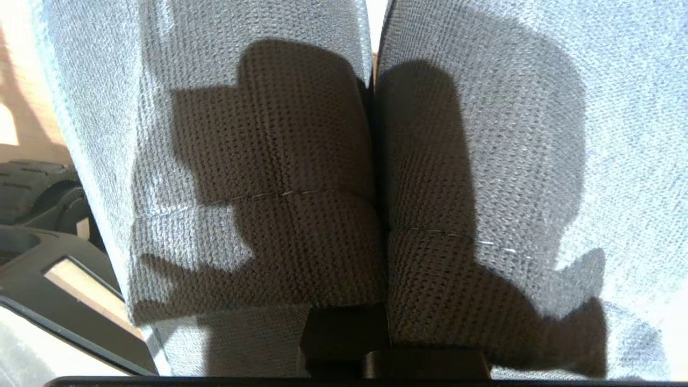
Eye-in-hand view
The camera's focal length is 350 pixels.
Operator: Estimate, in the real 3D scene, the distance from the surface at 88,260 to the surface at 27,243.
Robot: 4.8 cm
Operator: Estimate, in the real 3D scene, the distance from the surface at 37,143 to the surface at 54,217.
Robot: 14.2 cm
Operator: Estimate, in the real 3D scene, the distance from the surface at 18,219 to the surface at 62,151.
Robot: 14.2 cm
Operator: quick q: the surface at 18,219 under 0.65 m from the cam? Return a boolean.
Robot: true
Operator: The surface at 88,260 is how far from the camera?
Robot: 27.1 cm
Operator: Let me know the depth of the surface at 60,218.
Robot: 35.0 cm
